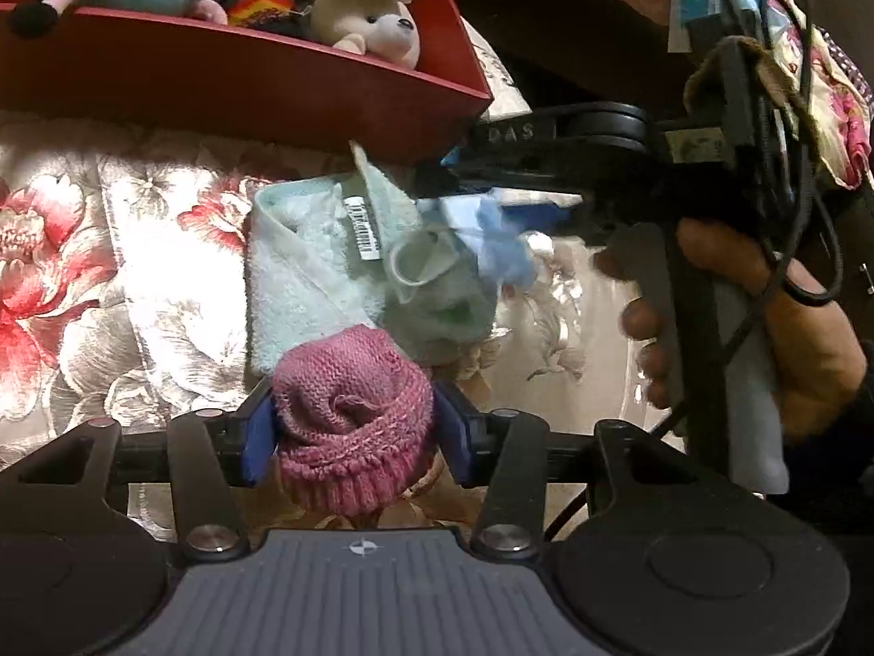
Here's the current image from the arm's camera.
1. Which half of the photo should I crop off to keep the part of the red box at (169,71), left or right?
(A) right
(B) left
A
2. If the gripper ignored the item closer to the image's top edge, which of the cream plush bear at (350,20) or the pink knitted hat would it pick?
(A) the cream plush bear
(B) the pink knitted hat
B
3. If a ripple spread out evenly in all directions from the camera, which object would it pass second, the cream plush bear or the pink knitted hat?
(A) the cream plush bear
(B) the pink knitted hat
A
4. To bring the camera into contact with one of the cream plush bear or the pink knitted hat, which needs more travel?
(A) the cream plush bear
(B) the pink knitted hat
A
